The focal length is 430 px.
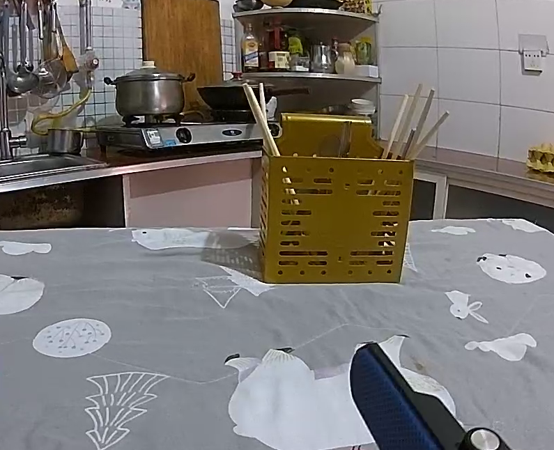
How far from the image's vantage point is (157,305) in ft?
1.18

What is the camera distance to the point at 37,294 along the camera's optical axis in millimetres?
350

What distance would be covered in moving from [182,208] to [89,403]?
3.788 ft

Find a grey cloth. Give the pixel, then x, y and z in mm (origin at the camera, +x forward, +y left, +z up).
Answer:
(143, 315), at (342, 110, -76)

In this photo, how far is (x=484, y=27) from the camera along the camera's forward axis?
1.68m

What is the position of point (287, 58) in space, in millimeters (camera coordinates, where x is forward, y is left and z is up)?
(2011, -79, 806)

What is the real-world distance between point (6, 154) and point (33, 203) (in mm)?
394

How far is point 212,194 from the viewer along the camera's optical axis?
1.44 metres

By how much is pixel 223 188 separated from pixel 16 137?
74.9 centimetres

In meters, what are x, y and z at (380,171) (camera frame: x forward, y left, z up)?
(0.418, -0.104, 0.052)

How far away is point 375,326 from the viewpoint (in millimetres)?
354

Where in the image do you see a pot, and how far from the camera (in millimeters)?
(149, 92), 1339 millimeters

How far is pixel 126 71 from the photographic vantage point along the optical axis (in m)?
1.64

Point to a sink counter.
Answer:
[12,168]

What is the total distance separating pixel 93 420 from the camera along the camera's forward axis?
213 millimetres

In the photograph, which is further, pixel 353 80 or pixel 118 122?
pixel 353 80

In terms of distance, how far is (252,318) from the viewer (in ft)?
1.16

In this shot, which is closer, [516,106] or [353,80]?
[516,106]

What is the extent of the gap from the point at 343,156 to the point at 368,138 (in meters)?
0.04

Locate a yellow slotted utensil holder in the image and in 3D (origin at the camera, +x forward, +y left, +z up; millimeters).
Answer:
[335,216], at (423, -58, 8)

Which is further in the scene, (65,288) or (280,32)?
(280,32)
